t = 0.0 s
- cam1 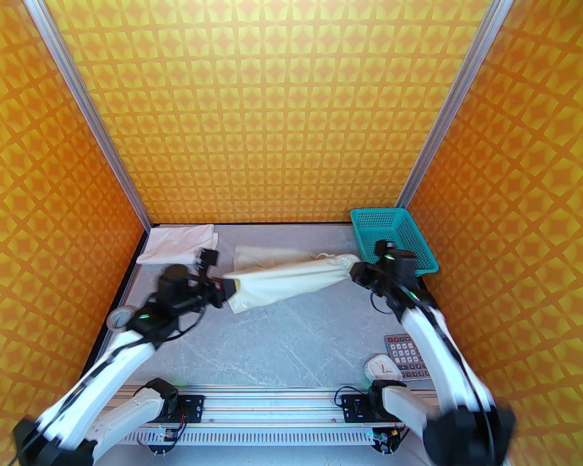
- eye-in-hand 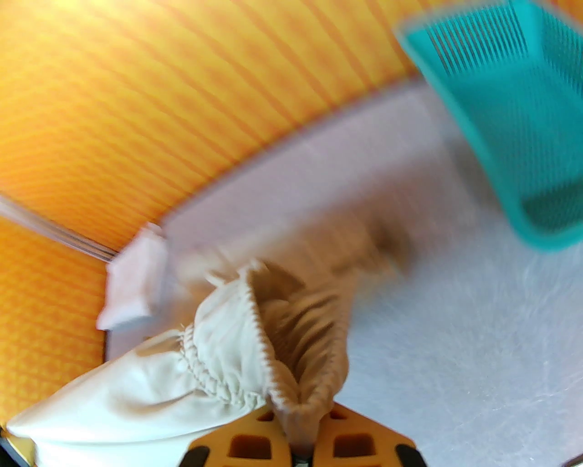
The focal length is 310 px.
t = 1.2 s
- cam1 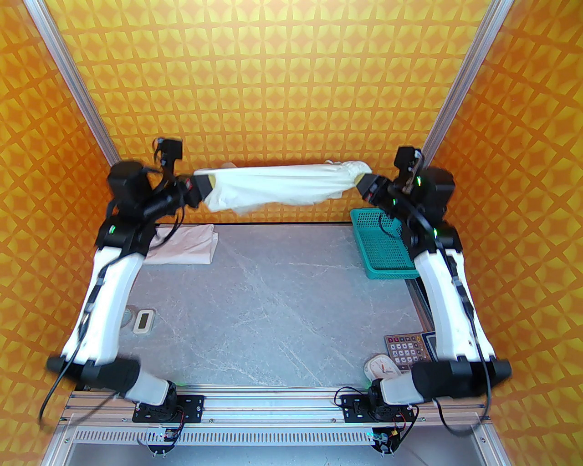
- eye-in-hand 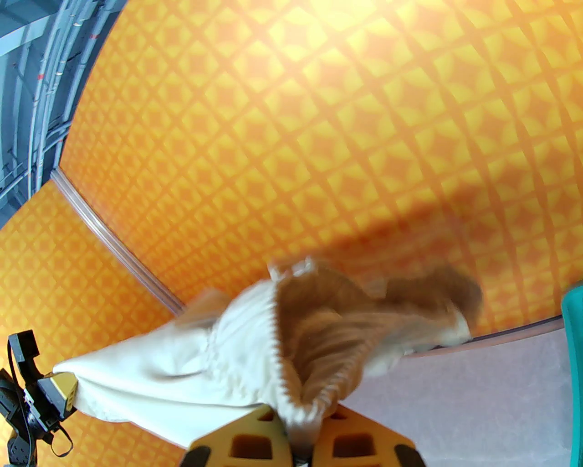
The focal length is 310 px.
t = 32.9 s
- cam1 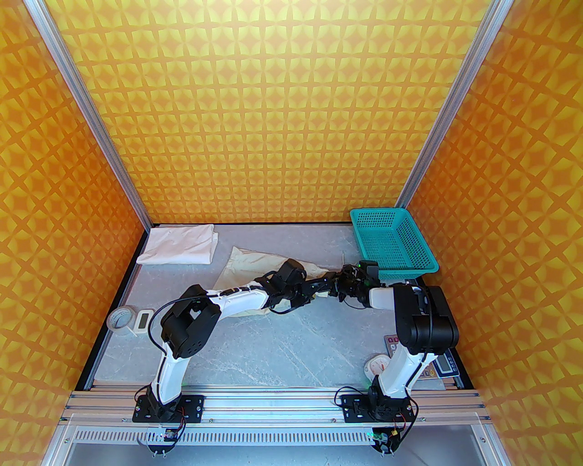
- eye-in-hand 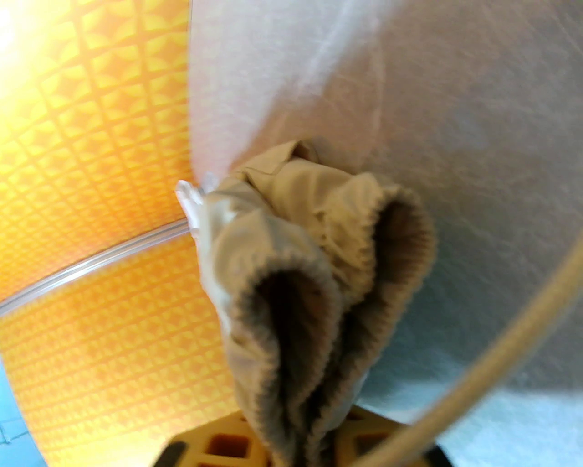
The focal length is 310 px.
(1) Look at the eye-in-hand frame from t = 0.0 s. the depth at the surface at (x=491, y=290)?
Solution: About 252 millimeters.
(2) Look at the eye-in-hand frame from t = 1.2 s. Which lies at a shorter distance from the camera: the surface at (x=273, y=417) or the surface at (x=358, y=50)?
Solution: I'd say the surface at (x=273, y=417).
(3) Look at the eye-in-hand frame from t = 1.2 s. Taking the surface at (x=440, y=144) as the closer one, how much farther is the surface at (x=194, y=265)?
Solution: I'd say 388 millimeters.
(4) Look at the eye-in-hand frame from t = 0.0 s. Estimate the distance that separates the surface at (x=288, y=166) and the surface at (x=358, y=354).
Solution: Estimated: 319 millimeters.
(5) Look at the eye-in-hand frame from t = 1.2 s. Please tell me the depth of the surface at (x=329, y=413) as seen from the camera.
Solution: Roughly 72 millimeters from the viewpoint.
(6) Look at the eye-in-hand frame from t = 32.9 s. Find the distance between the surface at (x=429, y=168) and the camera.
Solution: Roughly 78 millimeters from the viewpoint.
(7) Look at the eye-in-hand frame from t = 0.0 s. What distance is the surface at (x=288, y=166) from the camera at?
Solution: Depth: 491 millimeters.
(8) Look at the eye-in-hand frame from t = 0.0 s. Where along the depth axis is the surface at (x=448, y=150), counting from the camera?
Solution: That's 329 millimeters.
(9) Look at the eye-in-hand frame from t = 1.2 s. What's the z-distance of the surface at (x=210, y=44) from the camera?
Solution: Looks like 351 millimeters.
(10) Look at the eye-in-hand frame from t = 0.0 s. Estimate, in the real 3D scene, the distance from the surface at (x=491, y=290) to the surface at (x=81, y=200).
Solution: Looks like 836 millimeters.
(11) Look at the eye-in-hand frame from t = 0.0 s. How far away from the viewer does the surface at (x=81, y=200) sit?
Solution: The camera is 619 millimeters from the surface at (x=81, y=200).
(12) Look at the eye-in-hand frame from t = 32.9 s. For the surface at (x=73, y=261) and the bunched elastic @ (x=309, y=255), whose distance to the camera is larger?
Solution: The surface at (x=73, y=261), I'd say.
